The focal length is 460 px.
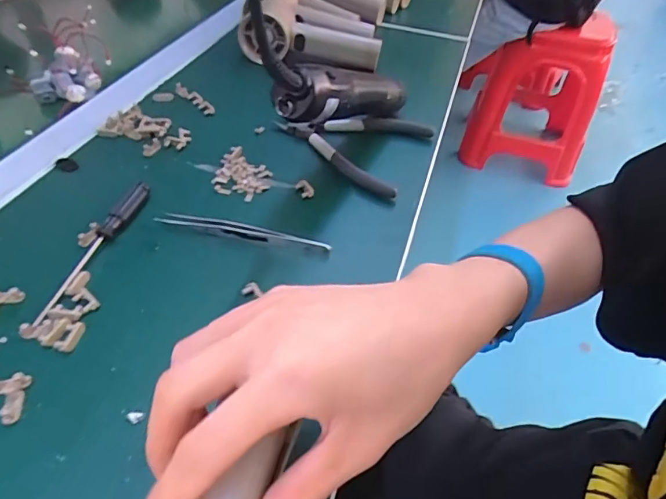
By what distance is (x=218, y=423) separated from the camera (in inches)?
6.39

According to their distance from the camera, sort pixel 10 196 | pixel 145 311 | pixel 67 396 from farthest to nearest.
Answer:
pixel 10 196
pixel 145 311
pixel 67 396

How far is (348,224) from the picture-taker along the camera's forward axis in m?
0.37

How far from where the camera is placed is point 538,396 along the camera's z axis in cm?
43.2

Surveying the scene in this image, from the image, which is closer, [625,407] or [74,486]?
[74,486]

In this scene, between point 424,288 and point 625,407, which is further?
point 625,407

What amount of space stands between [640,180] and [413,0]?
509 millimetres

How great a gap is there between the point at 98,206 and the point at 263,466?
249 mm

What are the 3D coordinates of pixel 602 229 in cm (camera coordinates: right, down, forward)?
(18.3, -1.4, 31.4)

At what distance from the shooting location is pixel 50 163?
38.6 centimetres

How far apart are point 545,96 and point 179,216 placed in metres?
1.79

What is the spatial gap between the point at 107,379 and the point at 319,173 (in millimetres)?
232

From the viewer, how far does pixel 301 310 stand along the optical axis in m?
0.19

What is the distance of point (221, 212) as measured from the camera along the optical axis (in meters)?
0.35

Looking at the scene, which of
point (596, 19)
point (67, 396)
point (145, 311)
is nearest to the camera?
point (67, 396)

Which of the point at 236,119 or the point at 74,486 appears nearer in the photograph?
the point at 74,486

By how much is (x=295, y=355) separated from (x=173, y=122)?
13.31 inches

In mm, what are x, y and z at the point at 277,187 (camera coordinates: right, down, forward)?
(-46, -52, 386)

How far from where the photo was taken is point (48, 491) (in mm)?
221

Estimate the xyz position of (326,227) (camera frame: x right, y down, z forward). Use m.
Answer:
(-0.005, -0.018, 0.363)

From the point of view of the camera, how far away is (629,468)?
1.078 ft

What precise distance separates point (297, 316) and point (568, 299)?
227 millimetres

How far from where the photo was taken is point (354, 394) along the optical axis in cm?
17.4
